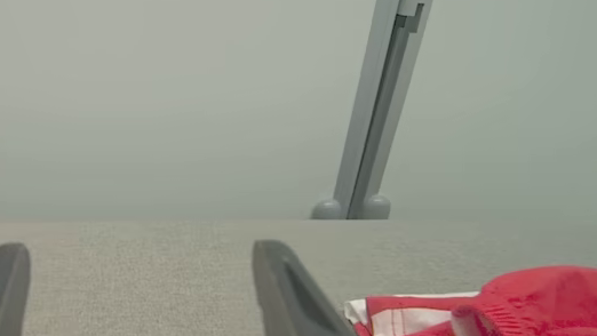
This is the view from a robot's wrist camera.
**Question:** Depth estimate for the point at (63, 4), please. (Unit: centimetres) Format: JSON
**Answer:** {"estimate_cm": 61.2}

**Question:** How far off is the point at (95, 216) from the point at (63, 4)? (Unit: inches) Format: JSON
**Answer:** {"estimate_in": 11.1}

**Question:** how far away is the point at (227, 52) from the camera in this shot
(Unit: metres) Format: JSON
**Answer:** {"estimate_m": 0.700}

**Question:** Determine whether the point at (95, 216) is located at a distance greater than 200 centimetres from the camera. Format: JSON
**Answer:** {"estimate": false}

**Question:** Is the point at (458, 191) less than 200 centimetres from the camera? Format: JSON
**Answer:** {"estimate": true}

